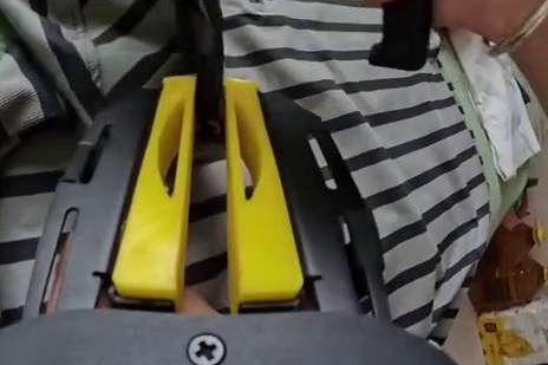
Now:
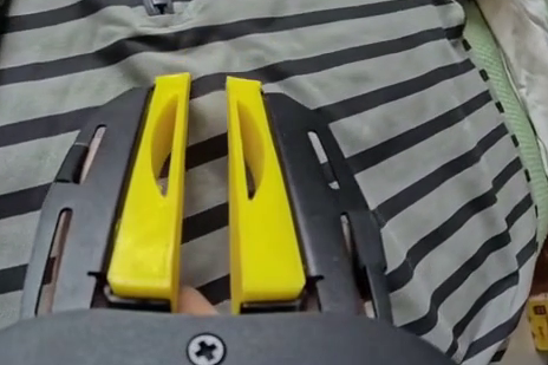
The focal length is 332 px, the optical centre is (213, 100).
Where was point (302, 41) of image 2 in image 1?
[337, 40]
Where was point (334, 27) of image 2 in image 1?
[355, 35]
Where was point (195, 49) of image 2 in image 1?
[277, 30]
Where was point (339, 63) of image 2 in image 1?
[358, 57]
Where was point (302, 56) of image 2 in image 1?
[337, 48]
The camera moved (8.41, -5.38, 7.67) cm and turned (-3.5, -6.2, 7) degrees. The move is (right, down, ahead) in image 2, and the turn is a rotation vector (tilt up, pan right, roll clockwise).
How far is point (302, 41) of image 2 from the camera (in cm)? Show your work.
Same point in image 1: (337, 40)
Lens distortion: too large to triangulate
Depth ≈ 20.7 cm
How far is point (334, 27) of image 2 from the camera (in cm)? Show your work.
Same point in image 1: (355, 35)
Lens distortion: too large to triangulate
Depth ≈ 21.9 cm
